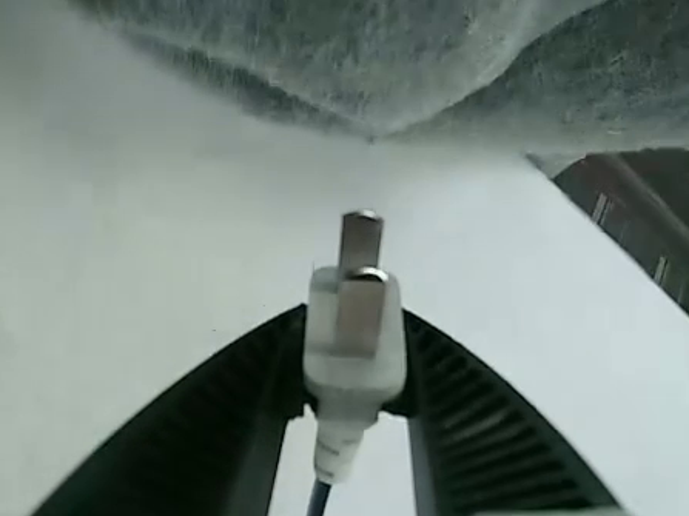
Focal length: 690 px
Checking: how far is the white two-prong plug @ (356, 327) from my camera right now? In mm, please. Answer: 118
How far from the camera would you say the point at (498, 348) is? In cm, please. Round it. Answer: 38
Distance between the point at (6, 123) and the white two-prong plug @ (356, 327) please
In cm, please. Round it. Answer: 21
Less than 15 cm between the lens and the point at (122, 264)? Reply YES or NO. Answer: NO.
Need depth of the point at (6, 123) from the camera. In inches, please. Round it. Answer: 11
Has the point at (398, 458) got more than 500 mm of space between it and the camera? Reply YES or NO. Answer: NO.
